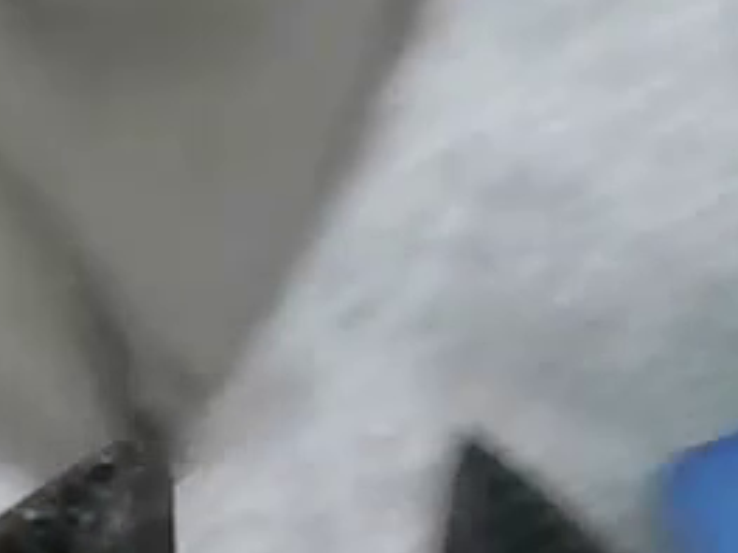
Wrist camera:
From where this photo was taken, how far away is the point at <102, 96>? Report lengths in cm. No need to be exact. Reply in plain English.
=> Approximately 18 cm.
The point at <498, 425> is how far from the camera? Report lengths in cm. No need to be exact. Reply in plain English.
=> Roughly 20 cm.
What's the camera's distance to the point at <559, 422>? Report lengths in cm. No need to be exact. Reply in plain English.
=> 20 cm from the camera.
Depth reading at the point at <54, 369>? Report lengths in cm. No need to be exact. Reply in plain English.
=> The camera is 18 cm from the point at <54, 369>.
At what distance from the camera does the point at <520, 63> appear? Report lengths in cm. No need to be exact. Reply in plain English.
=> It's roughly 19 cm from the lens.
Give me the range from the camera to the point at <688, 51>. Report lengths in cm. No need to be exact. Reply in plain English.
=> Estimated at 19 cm.
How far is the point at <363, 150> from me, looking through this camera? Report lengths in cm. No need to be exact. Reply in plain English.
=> Looks like 18 cm.
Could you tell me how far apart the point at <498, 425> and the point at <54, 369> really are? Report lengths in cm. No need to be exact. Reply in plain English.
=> It's about 7 cm.
